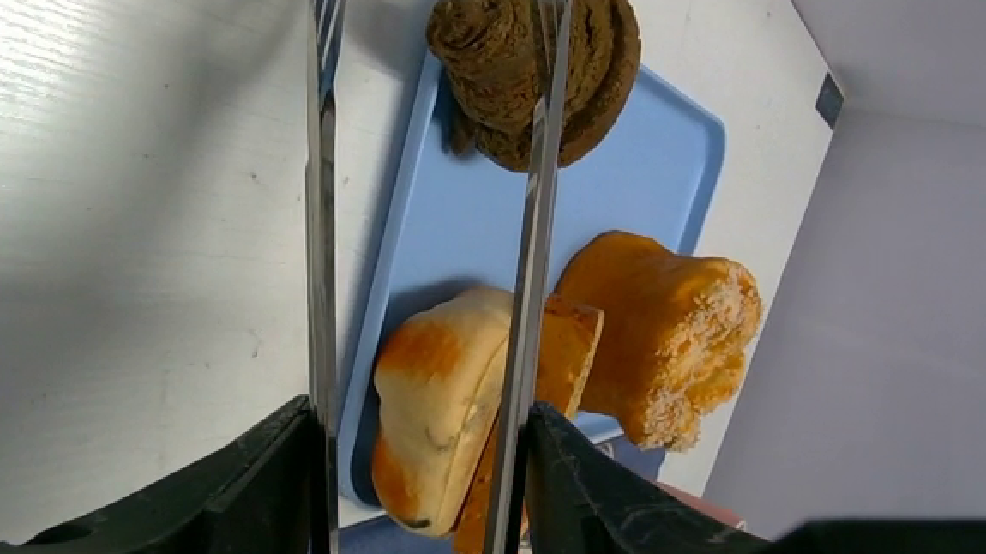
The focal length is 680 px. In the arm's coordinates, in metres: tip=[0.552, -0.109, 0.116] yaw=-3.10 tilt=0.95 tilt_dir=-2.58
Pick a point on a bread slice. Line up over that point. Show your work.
Bread slice: at (441, 364)
Going straight down, the gripper lands at: (191, 303)
Gap right in the picture ≈ 0.065 m
Gap up in the picture ≈ -0.034 m
Picture right, in the arm's axes = (cos(yaw), sin(yaw)) = (cos(-3.10), sin(-3.10)) = (-0.999, -0.042)
Picture up, in the arm's axes = (-sin(yaw), cos(yaw)) = (0.042, -0.999)
Move = gap right × picture right + gap up × picture up = 0.065 × (-0.999, -0.042) + (-0.034) × (0.042, -0.999) = (-0.066, 0.031) m
New position = tip + move = (0.552, -0.109) + (-0.066, 0.031) = (0.486, -0.078) m
Length of the move = √((-0.066)² + 0.031²) = 0.073 m
Lined up before moving (within 0.02 m)? 0.073 ≥ 0.02, so no
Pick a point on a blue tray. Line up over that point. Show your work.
Blue tray: at (647, 184)
Going straight down, the gripper lands at: (191, 303)
Gap right in the picture ≈ 0.296 m
Gap up in the picture ≈ -0.019 m (measured in the arm's xy plane; from this camera angle, the point appears above the landing spot)
Picture right, in the arm's axes = (cos(yaw), sin(yaw)) = (cos(-3.10), sin(-3.10)) = (-0.999, -0.042)
Picture up, in the arm's axes = (-sin(yaw), cos(yaw)) = (0.042, -0.999)
Move = gap right × picture right + gap up × picture up = 0.296 × (-0.999, -0.042) + (-0.019) × (0.042, -0.999) = (-0.297, 0.007) m
New position = tip + move = (0.552, -0.109) + (-0.297, 0.007) = (0.255, -0.102) m
Length of the move = √((-0.297)² + 0.007²) = 0.297 m
Lined up before moving (within 0.02 m)? 0.297 ≥ 0.02, so no
